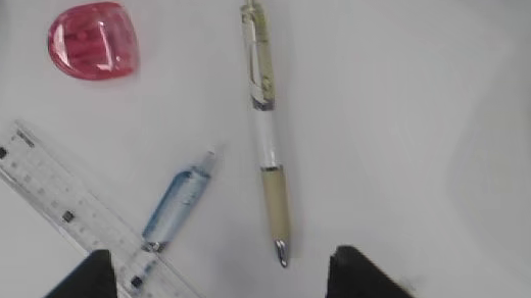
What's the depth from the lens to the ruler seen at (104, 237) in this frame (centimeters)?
~28.0 centimeters
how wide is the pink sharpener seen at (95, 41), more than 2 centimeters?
yes
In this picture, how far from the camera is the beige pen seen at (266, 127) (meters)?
~0.265 meters
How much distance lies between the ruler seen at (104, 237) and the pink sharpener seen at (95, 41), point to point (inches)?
~4.2 inches
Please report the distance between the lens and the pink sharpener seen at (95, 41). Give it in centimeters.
~25.2 centimeters
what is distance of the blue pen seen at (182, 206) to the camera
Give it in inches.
~10.6 inches
